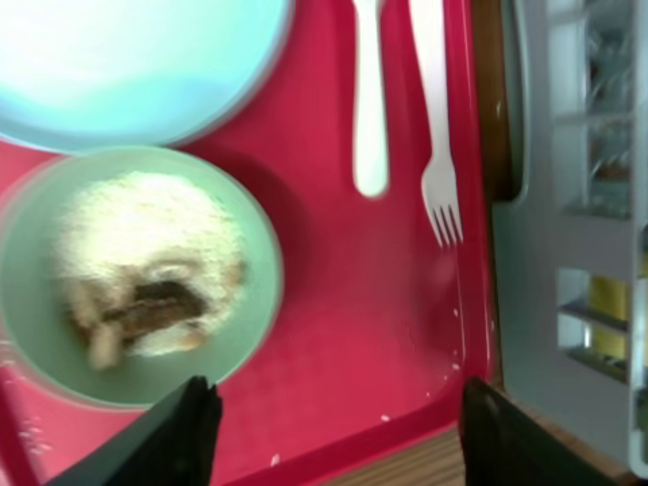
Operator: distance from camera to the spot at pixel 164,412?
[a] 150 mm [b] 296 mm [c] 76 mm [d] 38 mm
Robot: [c] 76 mm
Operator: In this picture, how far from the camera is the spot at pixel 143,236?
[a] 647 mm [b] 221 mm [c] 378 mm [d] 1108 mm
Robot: [b] 221 mm
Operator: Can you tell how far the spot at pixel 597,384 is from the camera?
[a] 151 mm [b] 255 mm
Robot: [b] 255 mm
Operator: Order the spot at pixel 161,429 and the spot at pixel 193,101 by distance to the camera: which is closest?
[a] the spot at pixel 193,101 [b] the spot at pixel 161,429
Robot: [b] the spot at pixel 161,429
